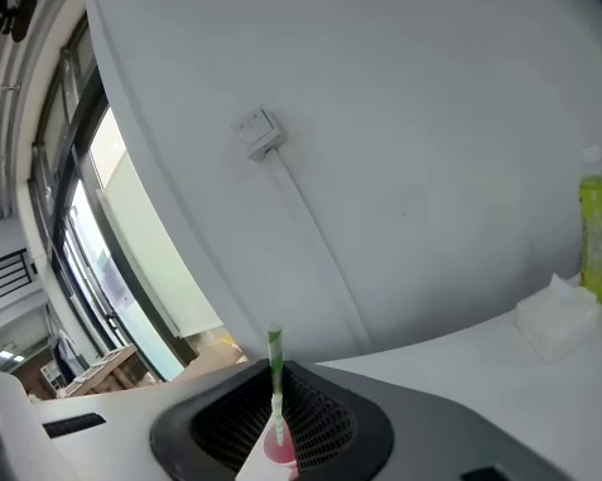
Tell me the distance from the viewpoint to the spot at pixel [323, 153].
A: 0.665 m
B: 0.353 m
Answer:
B: 0.353 m
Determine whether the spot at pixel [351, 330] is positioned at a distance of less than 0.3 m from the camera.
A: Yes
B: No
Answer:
B: No
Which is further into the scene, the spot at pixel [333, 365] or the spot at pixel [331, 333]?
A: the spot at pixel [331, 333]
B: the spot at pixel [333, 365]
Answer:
A: the spot at pixel [331, 333]
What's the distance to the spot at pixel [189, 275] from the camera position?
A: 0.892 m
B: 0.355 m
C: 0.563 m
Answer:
A: 0.892 m
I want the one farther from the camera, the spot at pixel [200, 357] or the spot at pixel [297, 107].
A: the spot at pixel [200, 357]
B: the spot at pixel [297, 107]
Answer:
A: the spot at pixel [200, 357]
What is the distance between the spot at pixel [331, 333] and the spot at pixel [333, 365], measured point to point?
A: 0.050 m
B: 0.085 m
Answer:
B: 0.085 m
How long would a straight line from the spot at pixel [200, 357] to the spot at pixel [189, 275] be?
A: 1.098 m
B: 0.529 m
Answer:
B: 0.529 m
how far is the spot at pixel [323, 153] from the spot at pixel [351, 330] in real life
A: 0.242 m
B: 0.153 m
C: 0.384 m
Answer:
C: 0.384 m
